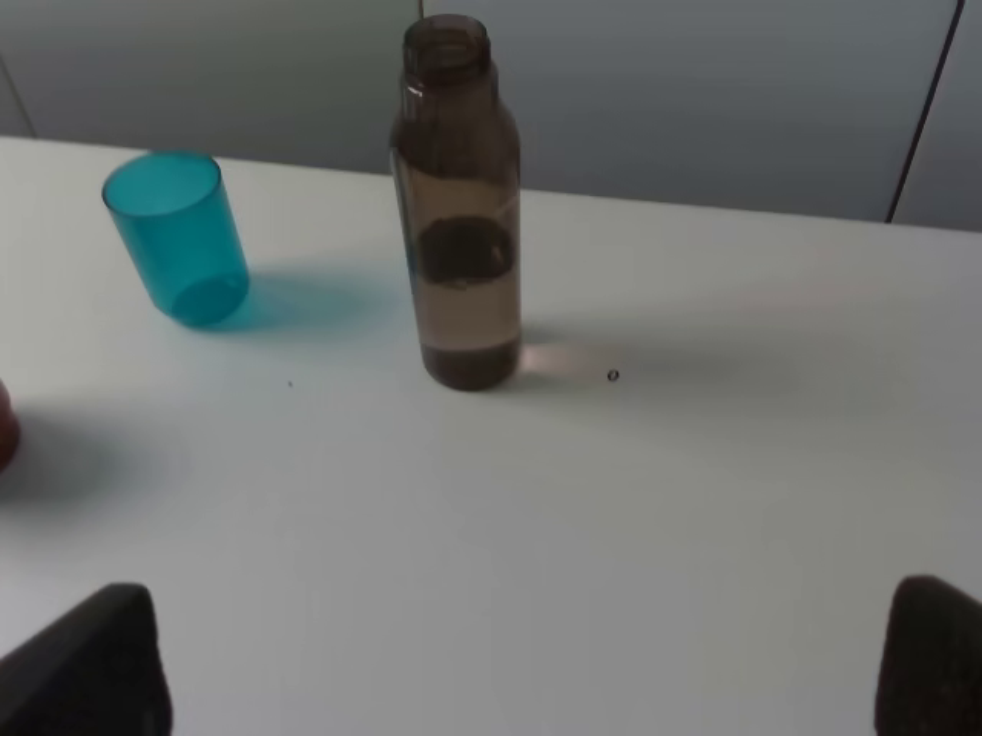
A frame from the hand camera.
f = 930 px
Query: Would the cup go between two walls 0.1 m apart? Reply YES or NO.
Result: YES
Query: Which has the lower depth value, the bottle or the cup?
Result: the bottle
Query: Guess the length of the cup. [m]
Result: 0.104 m
